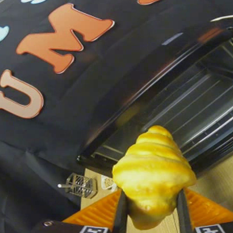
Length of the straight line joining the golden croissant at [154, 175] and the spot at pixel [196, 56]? 14.2 centimetres
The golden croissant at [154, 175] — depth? 11.8 centimetres
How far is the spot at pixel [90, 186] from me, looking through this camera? 61.5 centimetres
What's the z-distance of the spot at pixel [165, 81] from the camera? 17.7 centimetres
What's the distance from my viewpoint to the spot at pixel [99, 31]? 58.9 centimetres
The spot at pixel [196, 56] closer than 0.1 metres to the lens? Nope
